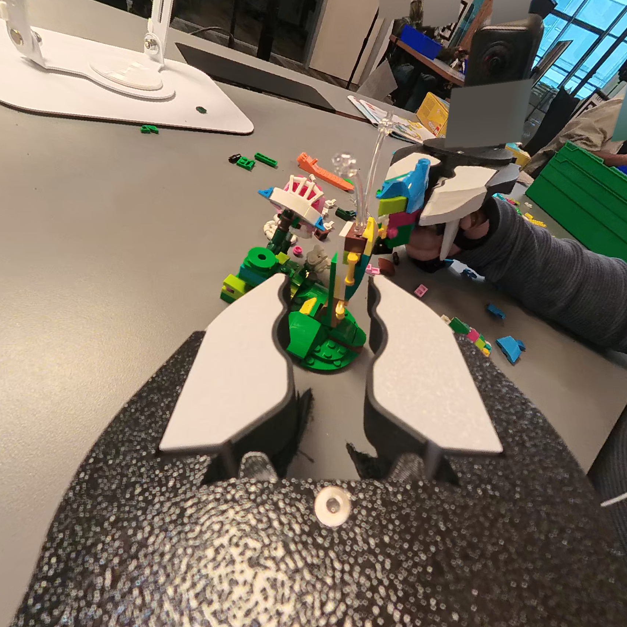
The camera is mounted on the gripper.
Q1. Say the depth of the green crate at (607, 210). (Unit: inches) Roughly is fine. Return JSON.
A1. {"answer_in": 22}

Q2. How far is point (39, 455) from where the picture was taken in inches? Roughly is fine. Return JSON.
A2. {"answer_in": 5}

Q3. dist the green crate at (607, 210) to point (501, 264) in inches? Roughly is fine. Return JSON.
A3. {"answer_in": 20}

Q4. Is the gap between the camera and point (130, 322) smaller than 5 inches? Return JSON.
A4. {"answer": false}

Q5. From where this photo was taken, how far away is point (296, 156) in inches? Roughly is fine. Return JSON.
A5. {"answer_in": 14}

